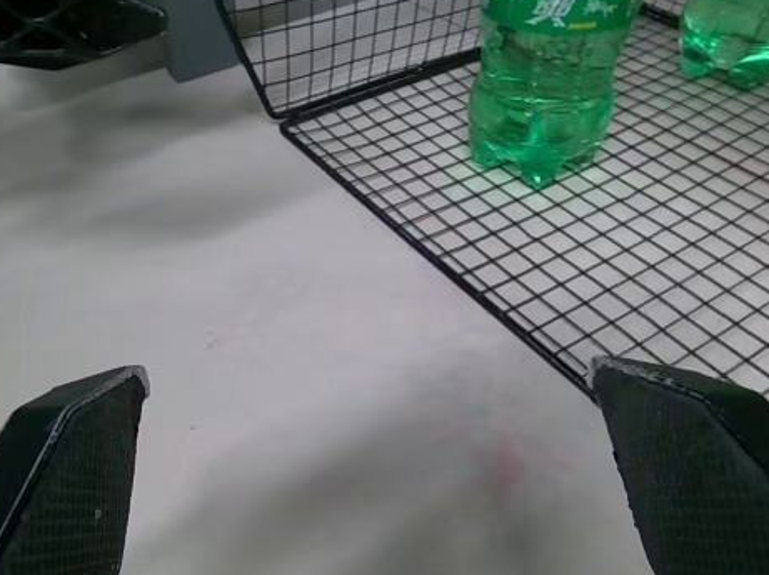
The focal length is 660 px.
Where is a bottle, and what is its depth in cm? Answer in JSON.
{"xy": [559, 9], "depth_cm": 23.9}
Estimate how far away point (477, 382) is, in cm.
21.7
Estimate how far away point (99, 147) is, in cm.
31.9
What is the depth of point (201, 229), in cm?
27.6
